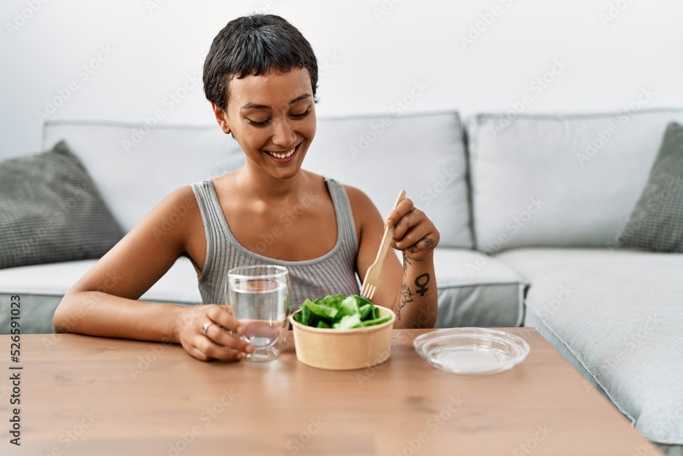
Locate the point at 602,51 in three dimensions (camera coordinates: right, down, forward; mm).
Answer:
(1091, -738, 2729)

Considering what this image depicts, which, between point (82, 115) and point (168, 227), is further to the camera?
point (82, 115)

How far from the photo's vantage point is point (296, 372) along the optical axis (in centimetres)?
86

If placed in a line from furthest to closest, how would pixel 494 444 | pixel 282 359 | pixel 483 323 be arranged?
pixel 483 323
pixel 282 359
pixel 494 444

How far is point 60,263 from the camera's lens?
2174 mm

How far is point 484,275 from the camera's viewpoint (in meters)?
1.97

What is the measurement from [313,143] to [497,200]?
0.72 meters

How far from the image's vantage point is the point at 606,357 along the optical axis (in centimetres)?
133

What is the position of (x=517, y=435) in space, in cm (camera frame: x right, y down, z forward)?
(19, 22, 69)

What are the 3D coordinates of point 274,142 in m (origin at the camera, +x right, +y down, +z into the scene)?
(-0.12, -0.15, 1.17)

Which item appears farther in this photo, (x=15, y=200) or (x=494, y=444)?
(x=15, y=200)

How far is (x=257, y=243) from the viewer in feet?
4.41

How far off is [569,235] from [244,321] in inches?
70.3

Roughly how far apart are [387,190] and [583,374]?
1.12m

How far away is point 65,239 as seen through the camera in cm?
218

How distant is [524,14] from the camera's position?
2.72 m

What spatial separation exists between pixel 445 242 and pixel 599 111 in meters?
0.94

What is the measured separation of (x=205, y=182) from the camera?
137cm

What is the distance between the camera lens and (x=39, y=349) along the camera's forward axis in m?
0.98

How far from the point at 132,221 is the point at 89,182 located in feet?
0.68

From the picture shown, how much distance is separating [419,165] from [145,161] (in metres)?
1.03

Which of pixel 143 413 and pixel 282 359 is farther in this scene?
pixel 282 359

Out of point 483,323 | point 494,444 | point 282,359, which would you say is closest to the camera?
point 494,444
